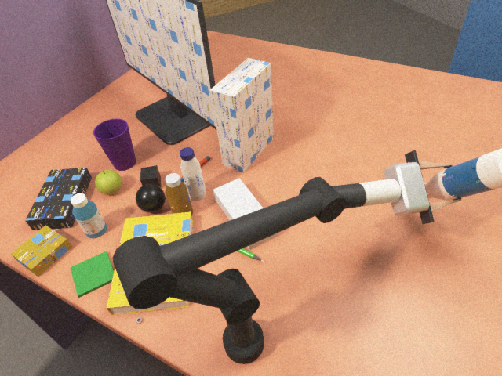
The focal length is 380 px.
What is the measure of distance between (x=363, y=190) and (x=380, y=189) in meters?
0.031

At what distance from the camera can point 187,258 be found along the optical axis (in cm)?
42.4

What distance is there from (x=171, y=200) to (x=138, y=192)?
0.297 feet

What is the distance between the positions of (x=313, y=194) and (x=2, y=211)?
2.568 feet

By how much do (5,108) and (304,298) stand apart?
934 millimetres

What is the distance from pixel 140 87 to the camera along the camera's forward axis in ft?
4.253

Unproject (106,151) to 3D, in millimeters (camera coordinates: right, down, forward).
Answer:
(-360, -91, 953)

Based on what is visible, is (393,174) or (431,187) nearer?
(393,174)

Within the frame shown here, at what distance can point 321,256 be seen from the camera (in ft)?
2.546

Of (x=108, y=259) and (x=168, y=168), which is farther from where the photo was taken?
(x=168, y=168)

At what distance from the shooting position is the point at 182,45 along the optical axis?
0.865m

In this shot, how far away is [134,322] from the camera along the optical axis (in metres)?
0.707

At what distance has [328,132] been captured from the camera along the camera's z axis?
1.051 meters

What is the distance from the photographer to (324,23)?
3.500m

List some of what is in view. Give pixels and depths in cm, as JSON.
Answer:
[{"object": "block", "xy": [150, 175], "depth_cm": 92.4}, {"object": "bottle", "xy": [88, 216], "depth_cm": 80.5}]

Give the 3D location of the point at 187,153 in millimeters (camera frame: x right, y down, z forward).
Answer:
(-137, -73, 822)

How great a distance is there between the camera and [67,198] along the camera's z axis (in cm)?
89.5

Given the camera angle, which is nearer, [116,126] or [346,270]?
[346,270]
